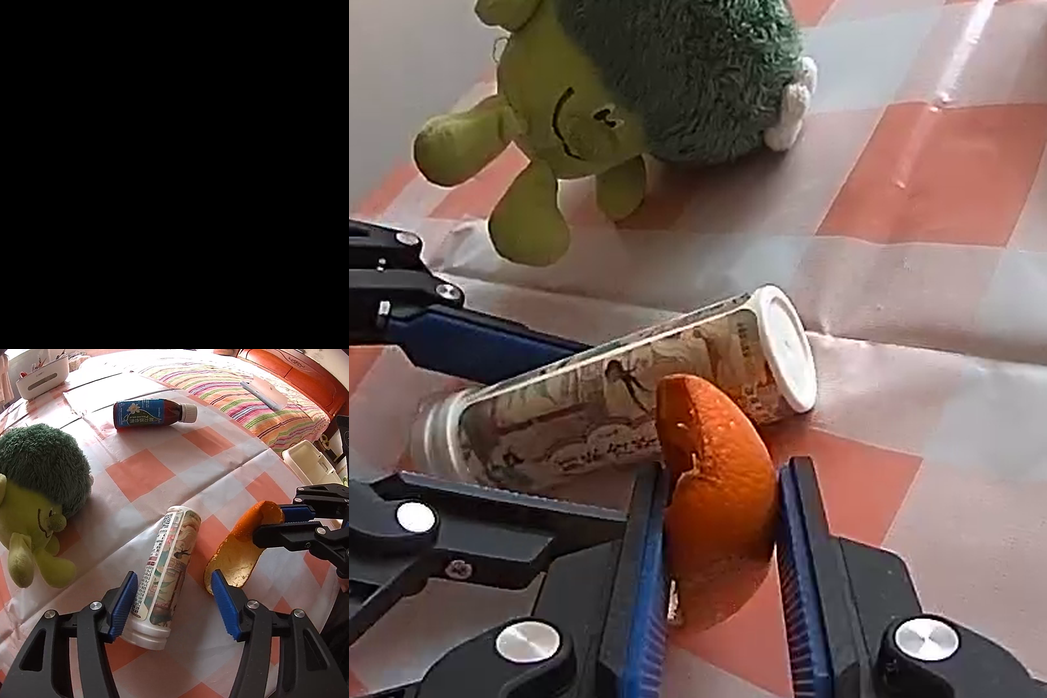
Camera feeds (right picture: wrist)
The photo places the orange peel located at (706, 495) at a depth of 11 centimetres.
